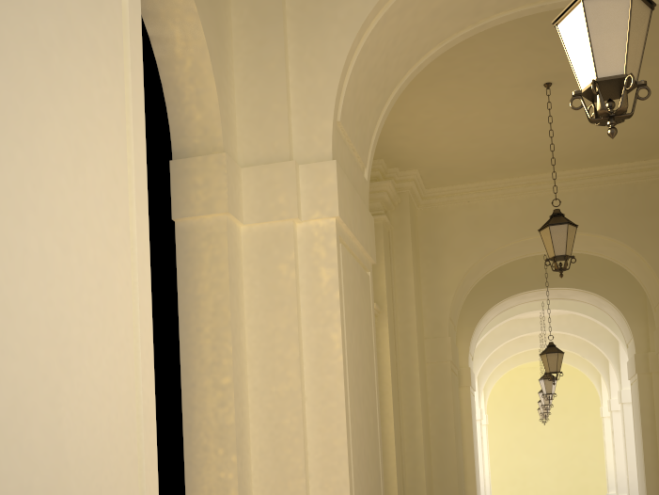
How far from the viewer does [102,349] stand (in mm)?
2611

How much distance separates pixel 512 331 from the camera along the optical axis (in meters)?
27.4

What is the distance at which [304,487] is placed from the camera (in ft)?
18.7

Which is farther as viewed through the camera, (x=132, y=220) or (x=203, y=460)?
(x=203, y=460)

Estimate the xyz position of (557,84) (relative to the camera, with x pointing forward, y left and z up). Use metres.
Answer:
(11.33, -2.97, 2.06)

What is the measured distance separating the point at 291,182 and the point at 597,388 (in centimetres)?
3019

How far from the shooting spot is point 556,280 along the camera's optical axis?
18576 millimetres

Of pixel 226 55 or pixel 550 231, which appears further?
pixel 550 231

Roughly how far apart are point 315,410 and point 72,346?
3644 millimetres

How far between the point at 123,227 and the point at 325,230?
342cm

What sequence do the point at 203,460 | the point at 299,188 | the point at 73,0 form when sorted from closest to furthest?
the point at 73,0
the point at 203,460
the point at 299,188

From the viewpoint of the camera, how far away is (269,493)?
5.74 m

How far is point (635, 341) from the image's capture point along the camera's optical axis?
58.5 feet

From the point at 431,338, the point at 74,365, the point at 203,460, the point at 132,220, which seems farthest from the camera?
the point at 431,338

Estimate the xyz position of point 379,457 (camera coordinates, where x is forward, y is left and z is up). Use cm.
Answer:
(693, -43, -179)

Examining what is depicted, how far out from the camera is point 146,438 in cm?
280

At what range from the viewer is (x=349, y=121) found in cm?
691

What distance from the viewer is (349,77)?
6.71 meters

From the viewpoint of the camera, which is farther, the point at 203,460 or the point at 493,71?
the point at 493,71

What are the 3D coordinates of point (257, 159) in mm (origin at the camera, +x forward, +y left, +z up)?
(6411, 539, 635)

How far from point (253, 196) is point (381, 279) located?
693 cm

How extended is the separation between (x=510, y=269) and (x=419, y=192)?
514 cm

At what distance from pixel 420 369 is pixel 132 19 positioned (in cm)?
1091
